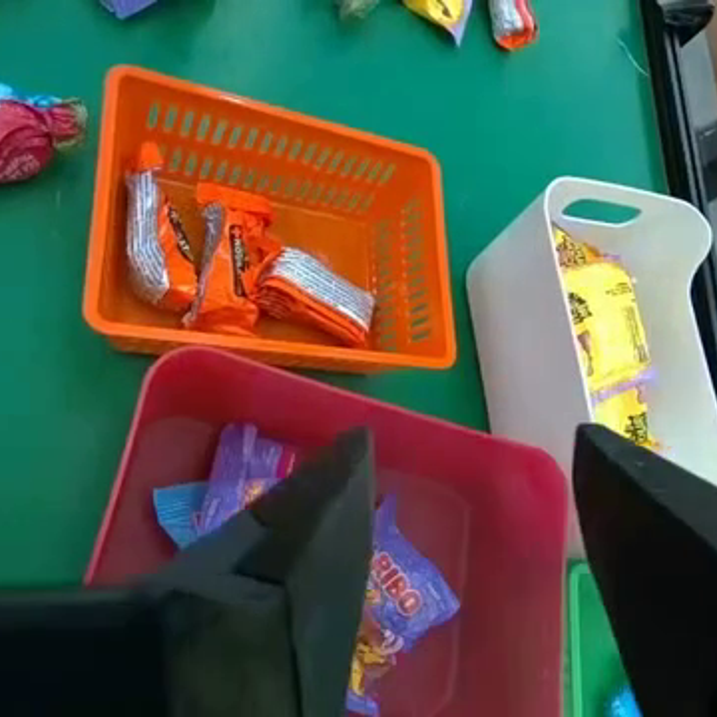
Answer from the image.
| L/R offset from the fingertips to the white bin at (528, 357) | right: 5 cm |
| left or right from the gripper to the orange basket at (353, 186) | left |
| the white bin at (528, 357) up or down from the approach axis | down |
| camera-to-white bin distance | 33 cm |
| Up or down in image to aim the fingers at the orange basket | up |
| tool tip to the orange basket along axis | 24 cm |
